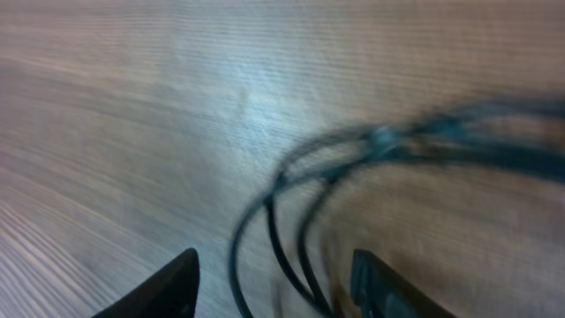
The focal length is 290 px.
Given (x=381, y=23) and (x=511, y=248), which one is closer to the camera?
(x=511, y=248)

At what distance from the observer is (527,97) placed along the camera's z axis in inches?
3.65

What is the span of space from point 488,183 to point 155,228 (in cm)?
16.1

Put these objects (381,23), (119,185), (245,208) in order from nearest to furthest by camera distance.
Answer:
(381,23), (245,208), (119,185)

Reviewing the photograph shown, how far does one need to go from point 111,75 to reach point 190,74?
2.85 inches

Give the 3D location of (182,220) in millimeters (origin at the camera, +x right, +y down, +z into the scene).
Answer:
(-53, 34, 156)

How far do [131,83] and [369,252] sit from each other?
172mm

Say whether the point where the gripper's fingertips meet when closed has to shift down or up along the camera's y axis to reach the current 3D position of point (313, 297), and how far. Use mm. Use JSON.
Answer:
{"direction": "down", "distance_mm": 24}

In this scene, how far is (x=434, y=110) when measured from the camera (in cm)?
10.5

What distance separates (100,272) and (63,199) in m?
0.067

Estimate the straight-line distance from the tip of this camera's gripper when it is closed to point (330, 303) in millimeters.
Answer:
40

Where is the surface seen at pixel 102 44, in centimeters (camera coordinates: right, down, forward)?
(-12.4, -8.0, 20.0)

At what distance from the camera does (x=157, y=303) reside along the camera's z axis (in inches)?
2.44

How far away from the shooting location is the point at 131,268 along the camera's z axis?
0.173 metres

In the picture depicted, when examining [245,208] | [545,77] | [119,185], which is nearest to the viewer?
[545,77]

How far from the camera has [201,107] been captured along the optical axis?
15.5cm

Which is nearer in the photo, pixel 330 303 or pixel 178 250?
pixel 330 303

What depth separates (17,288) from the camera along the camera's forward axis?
232 millimetres

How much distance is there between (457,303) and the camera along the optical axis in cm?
9.8

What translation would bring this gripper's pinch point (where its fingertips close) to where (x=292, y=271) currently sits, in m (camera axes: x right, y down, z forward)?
(0.006, 0.015, 0.031)

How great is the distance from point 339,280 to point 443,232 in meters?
0.044

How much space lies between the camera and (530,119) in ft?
0.302

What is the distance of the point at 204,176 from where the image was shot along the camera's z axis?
151 mm

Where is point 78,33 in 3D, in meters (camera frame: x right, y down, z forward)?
(-0.153, -0.095, 0.215)

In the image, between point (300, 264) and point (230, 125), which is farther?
point (230, 125)

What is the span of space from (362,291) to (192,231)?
0.319 feet

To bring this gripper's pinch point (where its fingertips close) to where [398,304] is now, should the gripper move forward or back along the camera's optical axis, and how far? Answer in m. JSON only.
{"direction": "back", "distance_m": 0.032}
